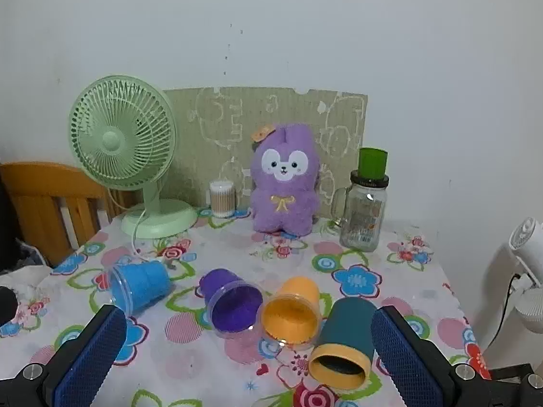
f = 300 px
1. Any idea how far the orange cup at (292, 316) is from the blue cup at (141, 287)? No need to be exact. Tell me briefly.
The orange cup at (292, 316) and the blue cup at (141, 287) are 0.20 metres apart.
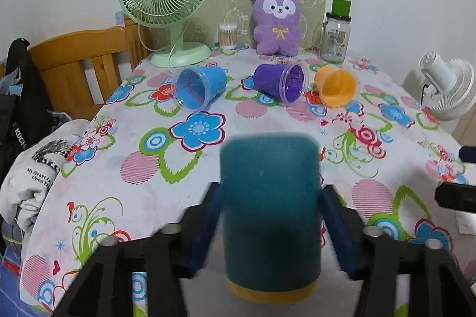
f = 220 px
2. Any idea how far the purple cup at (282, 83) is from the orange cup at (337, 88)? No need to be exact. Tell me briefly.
The purple cup at (282, 83) and the orange cup at (337, 88) are 0.13 metres apart.
